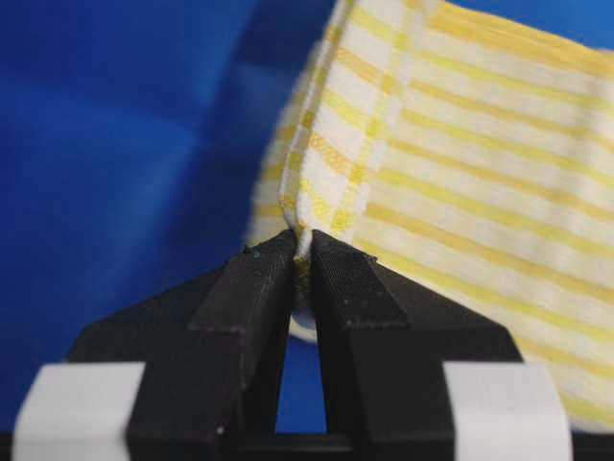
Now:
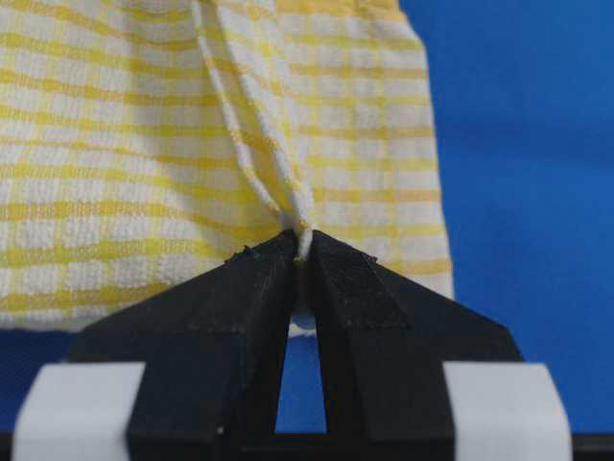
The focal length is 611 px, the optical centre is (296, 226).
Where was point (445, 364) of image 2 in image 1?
on the gripper
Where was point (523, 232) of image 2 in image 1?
out of view
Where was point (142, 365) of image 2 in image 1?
on the gripper
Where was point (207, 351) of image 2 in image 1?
on the gripper
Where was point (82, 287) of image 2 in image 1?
out of view
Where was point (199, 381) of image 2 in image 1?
on the gripper
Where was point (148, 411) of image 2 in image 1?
on the gripper
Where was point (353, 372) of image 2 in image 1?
on the gripper
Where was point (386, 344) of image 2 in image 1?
on the gripper
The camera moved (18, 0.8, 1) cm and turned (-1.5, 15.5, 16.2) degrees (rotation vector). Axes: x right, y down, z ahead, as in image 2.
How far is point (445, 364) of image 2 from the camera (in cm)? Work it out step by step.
Match in image 1: it moves with the camera, so can't triangulate
Depth by eye ~ 7.9 cm
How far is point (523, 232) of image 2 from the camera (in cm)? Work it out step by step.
Match in image 1: out of view, so can't triangulate
Depth by eye ~ 22.5 cm
